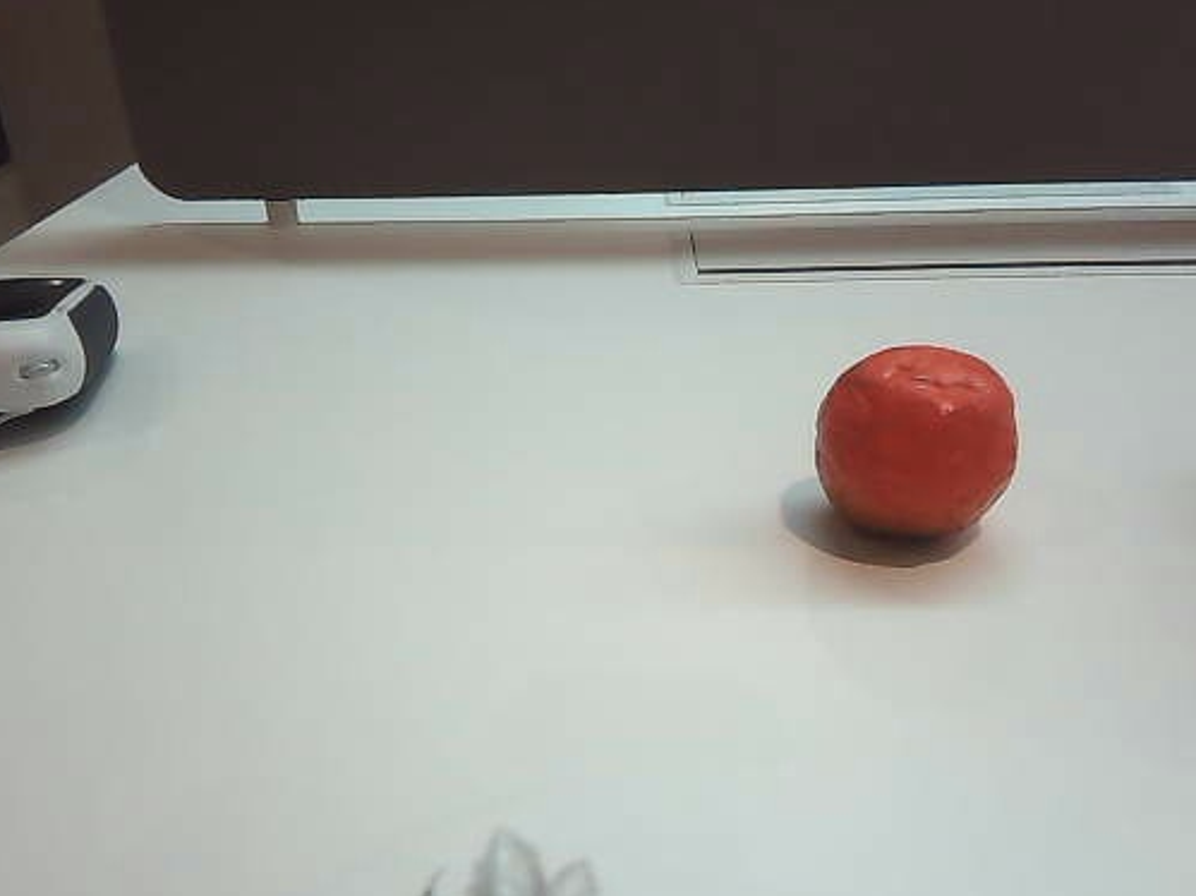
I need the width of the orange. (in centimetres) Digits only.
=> 7.2
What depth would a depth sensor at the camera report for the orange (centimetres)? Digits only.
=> 38.8
